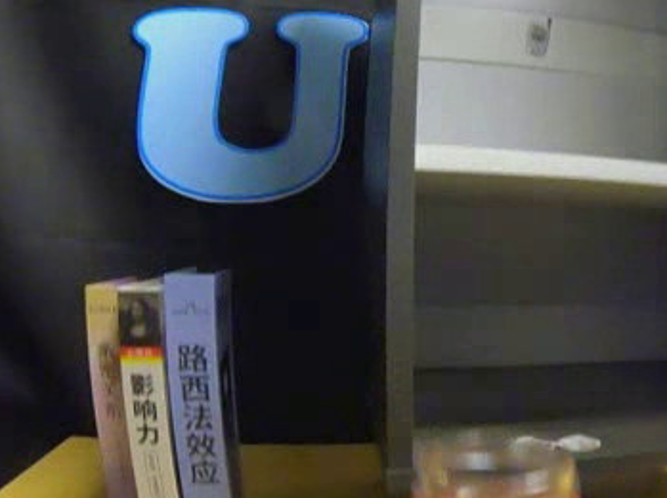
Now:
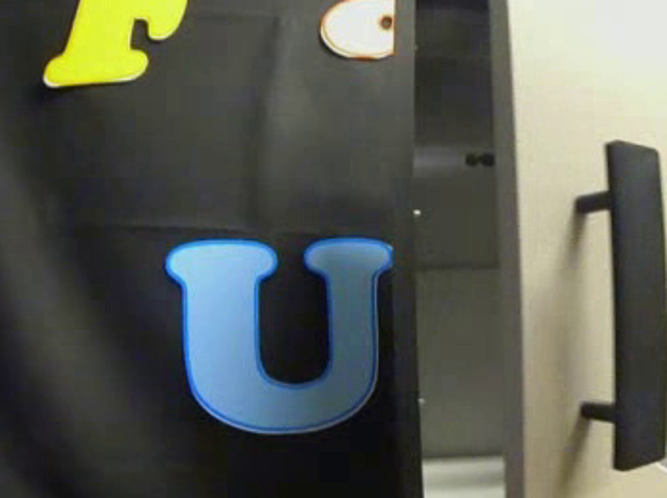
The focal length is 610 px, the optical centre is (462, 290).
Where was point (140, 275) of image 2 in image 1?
[105, 42]
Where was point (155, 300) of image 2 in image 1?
[117, 64]
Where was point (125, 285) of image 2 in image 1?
[88, 53]
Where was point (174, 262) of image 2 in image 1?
[142, 27]
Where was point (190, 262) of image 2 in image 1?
[158, 27]
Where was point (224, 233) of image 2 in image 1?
[198, 3]
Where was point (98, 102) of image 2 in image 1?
out of view
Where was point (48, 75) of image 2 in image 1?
out of view
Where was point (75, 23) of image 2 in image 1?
out of view
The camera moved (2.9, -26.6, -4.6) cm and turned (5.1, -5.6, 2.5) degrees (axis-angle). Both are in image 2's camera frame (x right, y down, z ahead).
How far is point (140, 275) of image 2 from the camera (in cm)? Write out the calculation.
In image 1: (105, 42)
Lens distortion: too large to triangulate
Depth ≈ 76.7 cm
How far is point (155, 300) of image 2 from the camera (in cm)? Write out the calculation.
In image 1: (117, 64)
Lens distortion: too large to triangulate
Depth ≈ 77.0 cm
